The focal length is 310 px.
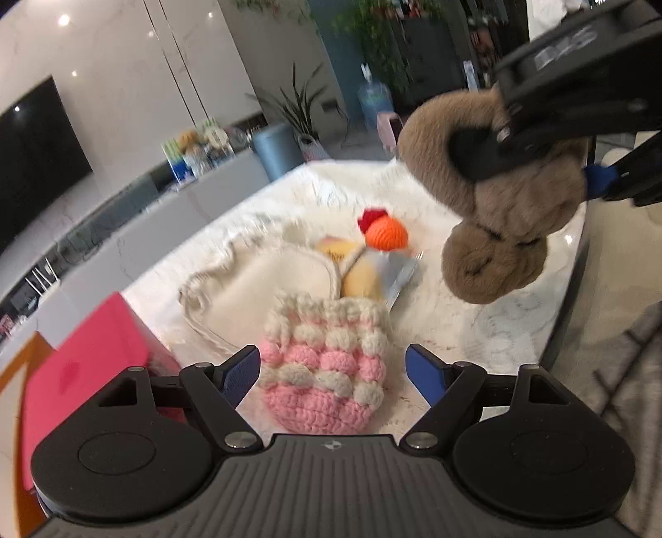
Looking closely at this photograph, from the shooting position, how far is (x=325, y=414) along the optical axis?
160 millimetres

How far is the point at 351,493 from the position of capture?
4.8 cm

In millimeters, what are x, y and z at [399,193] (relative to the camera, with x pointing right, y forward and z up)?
(92, 418, 115)

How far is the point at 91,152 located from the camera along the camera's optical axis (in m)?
1.219

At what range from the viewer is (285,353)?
18.2cm

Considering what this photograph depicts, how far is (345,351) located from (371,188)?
33.2 centimetres

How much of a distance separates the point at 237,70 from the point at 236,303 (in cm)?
201.0

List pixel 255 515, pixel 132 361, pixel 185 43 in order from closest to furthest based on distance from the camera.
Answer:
pixel 255 515 → pixel 132 361 → pixel 185 43

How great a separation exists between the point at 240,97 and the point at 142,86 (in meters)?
0.662

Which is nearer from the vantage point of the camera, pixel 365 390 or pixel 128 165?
pixel 365 390

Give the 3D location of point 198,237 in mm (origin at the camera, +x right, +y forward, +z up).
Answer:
(-250, 536, 73)

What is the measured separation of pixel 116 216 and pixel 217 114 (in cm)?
88.2

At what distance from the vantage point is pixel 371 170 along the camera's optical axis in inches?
20.43

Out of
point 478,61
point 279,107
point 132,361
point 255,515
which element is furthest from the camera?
point 478,61

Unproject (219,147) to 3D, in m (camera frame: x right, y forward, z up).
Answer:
(-0.680, 1.656, 0.772)

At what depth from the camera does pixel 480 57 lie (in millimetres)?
3017

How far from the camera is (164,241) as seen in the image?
4.858 ft

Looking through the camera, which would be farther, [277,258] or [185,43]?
[185,43]

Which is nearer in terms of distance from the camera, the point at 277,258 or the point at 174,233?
the point at 277,258

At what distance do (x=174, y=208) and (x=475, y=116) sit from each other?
1.649 m

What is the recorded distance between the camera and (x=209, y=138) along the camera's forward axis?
5.334ft

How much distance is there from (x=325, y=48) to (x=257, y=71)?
66.3 cm

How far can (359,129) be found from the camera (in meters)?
2.437
